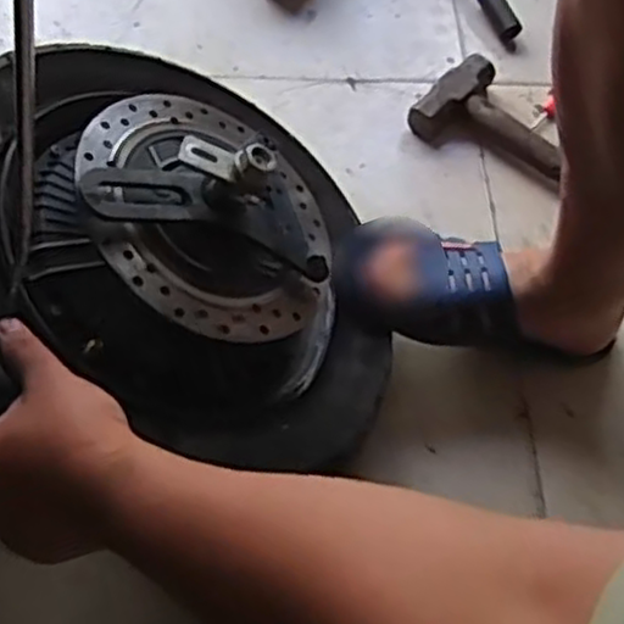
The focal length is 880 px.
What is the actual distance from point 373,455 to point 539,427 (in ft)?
0.488

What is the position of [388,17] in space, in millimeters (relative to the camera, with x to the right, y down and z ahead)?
(84, -324, 940)

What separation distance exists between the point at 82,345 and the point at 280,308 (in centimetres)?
12.8

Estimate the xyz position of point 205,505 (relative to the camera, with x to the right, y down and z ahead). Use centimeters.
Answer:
(-4.5, 8.1, 38.2)

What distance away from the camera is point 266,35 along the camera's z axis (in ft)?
2.994

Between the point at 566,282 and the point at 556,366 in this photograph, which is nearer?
the point at 566,282

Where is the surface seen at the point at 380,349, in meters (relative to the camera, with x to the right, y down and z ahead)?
(0.052, 0.027, 0.681)

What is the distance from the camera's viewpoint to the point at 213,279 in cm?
55.6

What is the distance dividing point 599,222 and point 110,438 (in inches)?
13.75

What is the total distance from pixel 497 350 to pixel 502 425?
0.060 m

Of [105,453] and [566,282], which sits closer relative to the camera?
[105,453]

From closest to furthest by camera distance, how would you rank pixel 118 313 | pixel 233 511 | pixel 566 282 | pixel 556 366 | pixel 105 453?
pixel 233 511 → pixel 105 453 → pixel 118 313 → pixel 566 282 → pixel 556 366

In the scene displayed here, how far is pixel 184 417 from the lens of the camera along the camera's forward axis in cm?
55.4

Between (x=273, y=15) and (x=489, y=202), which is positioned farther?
(x=273, y=15)

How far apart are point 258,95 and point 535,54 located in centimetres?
30.3

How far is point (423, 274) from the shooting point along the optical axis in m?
0.687

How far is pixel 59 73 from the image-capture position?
2.028ft

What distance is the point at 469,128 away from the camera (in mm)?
849

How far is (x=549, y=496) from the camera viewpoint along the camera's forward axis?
712 mm

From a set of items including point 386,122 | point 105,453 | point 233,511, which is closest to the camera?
point 233,511

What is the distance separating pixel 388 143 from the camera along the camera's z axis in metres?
0.856

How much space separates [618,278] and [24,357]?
1.353ft

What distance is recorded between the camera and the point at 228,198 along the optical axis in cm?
56.8
